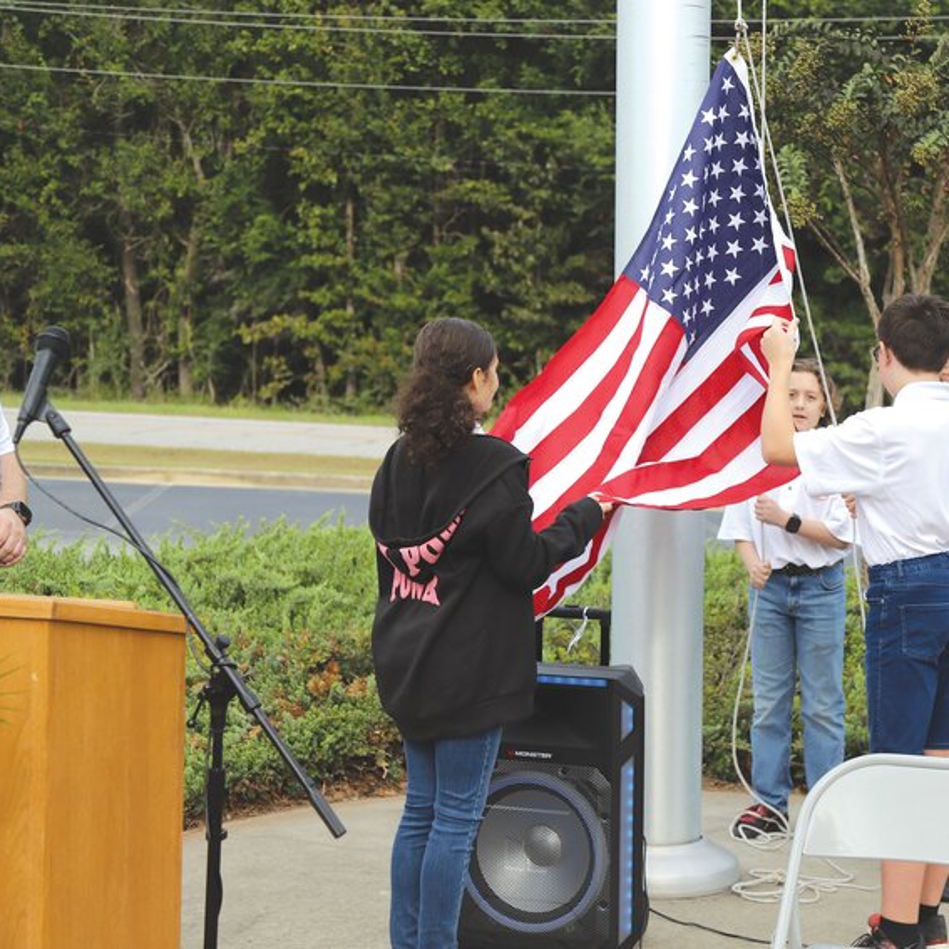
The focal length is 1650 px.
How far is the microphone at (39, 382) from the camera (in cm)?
423.4
